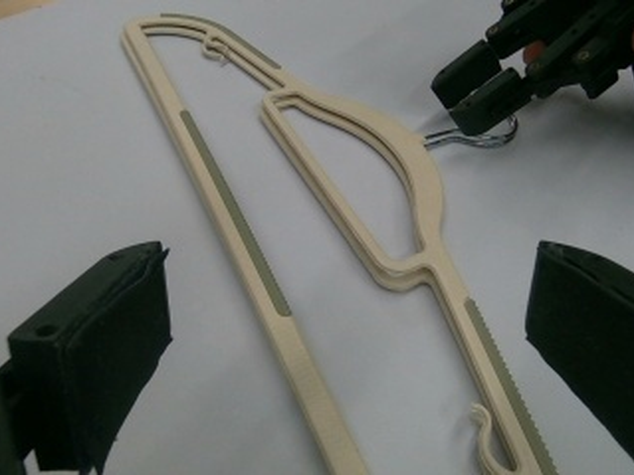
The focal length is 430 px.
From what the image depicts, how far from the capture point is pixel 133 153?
25.1 cm

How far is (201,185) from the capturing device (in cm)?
23.5

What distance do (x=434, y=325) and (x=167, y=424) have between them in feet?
0.39

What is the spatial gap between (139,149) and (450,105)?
0.20 metres

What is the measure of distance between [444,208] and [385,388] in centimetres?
10.9

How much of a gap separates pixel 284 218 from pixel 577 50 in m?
0.17

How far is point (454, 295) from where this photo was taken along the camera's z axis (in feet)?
0.66

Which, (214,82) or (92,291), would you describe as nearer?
(92,291)

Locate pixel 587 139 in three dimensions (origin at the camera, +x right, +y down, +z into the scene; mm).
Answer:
(175, -64, 283)

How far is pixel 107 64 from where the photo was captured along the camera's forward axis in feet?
1.00

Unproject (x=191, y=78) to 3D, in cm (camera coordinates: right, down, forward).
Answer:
(-8.9, -11.2, 30.0)

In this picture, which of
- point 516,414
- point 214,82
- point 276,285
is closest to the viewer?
point 516,414

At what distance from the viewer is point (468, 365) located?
0.604 feet

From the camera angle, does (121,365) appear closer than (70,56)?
Yes

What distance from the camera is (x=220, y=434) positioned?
0.16m

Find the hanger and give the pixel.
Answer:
(399, 157)

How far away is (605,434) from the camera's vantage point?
0.17 metres

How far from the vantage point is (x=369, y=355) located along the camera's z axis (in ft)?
0.60
